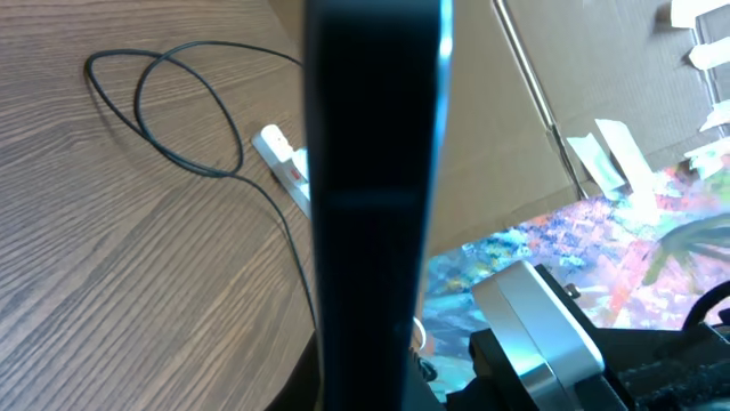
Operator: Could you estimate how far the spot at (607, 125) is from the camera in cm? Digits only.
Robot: 86.7
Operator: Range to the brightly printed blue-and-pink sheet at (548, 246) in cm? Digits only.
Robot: 104.2
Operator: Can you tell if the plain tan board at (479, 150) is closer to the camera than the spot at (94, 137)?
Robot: No
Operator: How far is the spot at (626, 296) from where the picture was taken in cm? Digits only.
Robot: 106.6
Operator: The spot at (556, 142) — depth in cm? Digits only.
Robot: 90.3
